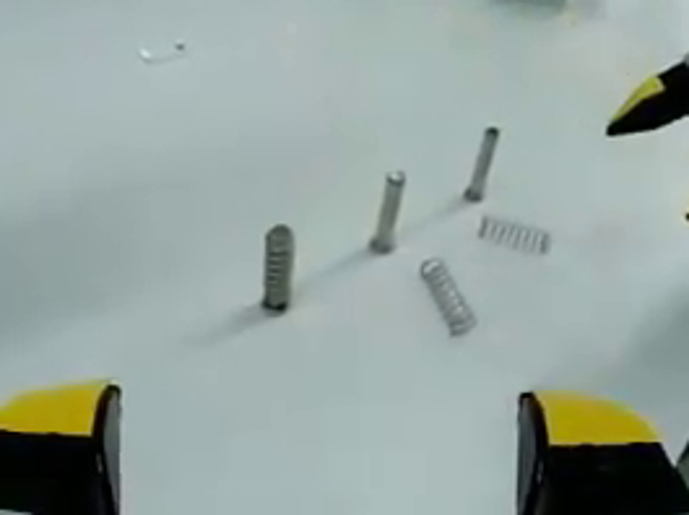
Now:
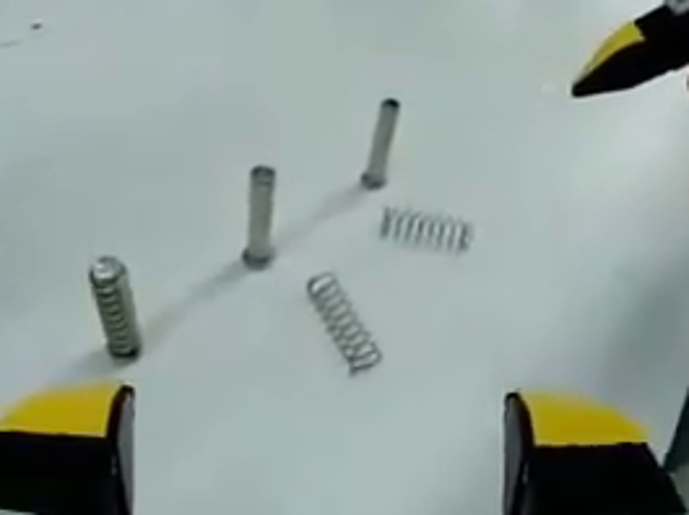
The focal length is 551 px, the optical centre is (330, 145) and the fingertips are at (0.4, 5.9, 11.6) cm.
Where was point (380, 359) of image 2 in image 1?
[476, 327]
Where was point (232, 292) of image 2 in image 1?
[361, 270]
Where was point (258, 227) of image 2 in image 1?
[386, 221]
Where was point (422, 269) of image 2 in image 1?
[510, 265]
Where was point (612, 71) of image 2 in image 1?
[639, 115]
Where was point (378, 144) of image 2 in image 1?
[480, 165]
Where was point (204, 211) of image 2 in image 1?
[337, 207]
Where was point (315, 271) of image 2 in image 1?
[427, 257]
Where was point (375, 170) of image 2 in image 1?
[476, 186]
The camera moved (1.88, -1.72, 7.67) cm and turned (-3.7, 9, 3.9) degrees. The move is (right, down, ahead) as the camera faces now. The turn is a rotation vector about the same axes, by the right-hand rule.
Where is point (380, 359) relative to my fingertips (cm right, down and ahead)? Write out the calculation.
Same point in image 1: (476, 327)
Lens distortion: significant, but it mostly cancels in the depth
Without the rotation = (476, 327) rotated by (3.7, -9, -3.9) degrees = (395, 277)
Shift in y = 277 - 359 = -82 px
Pixels from centre = 277 - 145 = 132 px
Depth = (focal length · move down - pixels from centre · move ahead) / shift = (551 · (-1.72) - 132 · 7.67) / (-82) = (-947.72 - 1012.44) / (-82) = -1960.16 / (-82) = 23.9 cm
Right of the camera ≈ 2.3 cm
Down from the camera ≈ 9.8 cm
From the fingertips = (right, down, depth) - fingertips = (2.3, 9.8, 23.9) - (0.4, 5.9, 11.6) = (1.9, 3.9, 12.3) cm
Would closing now pinch that exact spot? no
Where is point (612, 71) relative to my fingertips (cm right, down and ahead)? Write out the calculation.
Same point in image 1: (639, 115)
Lens distortion: too large to triangulate
Depth ≈ 24.7 cm
Right of the camera ≈ 14.0 cm
Down from the camera ≈ -3.7 cm
From the fingertips = (right, down, depth) - fingertips = (14.0, -3.7, 24.7) - (0.4, 5.9, 11.6) = (13.6, -9.6, 13.1) cm
Would closing now pinch that exact spot? no
